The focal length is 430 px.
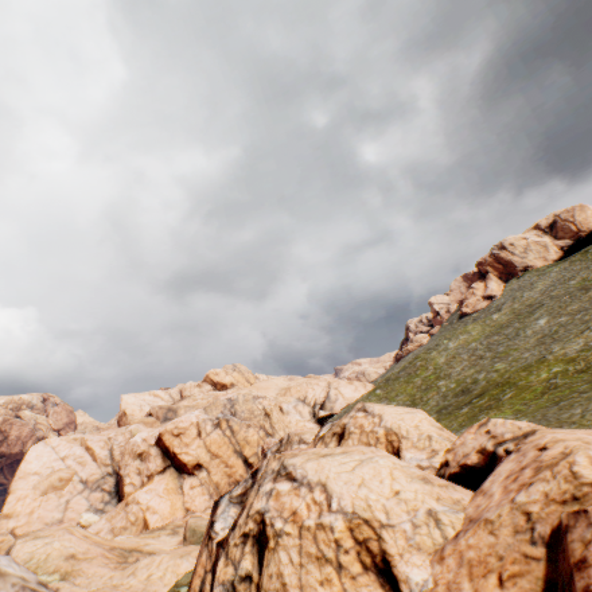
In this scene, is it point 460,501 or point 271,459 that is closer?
point 460,501

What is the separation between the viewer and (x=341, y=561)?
14670 mm

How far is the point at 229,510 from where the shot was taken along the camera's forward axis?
21331mm

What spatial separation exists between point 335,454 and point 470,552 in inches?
290

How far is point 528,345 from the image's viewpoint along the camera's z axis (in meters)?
67.5

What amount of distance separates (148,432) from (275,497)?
63.7 meters

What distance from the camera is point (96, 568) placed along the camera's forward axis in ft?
91.6

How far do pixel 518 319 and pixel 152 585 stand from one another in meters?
78.1

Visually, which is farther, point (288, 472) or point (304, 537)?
point (288, 472)

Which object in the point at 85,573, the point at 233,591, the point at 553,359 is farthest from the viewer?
the point at 553,359

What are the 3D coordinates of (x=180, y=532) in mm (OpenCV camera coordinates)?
(-10646, 21667, 37701)

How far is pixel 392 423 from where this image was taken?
101 feet

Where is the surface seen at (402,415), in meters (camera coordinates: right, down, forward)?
(7.52, 8.88, 32.48)

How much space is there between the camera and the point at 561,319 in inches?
2757

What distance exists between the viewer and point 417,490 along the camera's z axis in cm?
1660

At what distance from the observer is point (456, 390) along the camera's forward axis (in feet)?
213

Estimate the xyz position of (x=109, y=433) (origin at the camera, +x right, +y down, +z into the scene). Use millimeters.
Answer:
(-34416, 25654, 74633)

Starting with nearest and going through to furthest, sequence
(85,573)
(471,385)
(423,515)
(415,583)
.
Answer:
(415,583) → (423,515) → (85,573) → (471,385)

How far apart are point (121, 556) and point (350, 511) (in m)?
24.3

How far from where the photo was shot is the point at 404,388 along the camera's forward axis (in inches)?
3045

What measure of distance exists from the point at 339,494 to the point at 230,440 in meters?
55.3

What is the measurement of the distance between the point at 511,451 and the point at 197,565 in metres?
14.7

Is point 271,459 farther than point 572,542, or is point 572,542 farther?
point 271,459
